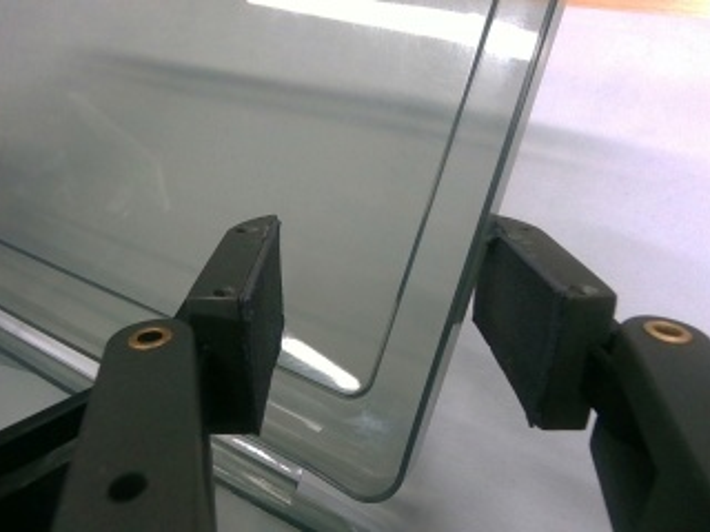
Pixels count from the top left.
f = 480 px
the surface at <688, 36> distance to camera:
156 millimeters
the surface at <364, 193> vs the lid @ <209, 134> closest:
The surface at <364, 193>
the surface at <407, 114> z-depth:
167 millimeters
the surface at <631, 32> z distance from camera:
162 millimeters
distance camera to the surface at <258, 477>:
111 millimeters
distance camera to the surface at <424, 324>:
123 millimeters
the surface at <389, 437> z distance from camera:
110 millimeters
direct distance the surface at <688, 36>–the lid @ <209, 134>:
168 millimeters
